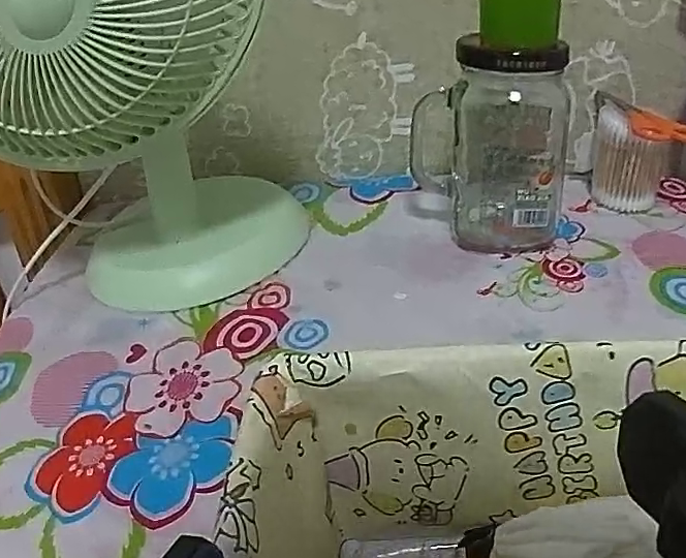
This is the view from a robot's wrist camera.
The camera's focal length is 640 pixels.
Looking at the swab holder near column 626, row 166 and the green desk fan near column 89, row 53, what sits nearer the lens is the green desk fan.
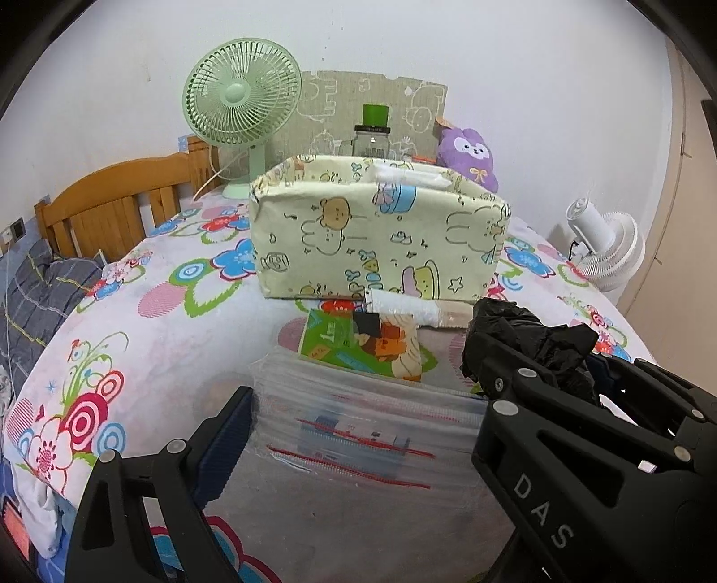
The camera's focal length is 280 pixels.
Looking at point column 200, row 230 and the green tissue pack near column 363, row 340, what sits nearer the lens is the green tissue pack near column 363, row 340.
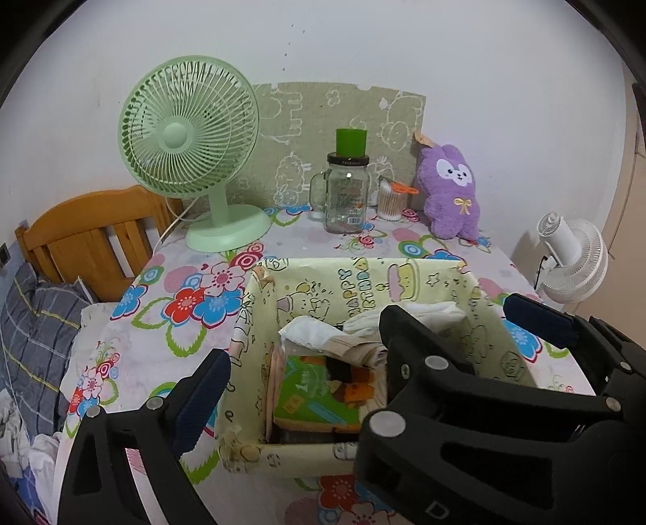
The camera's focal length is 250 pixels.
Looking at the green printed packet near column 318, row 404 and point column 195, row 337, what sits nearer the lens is the green printed packet near column 318, row 404.
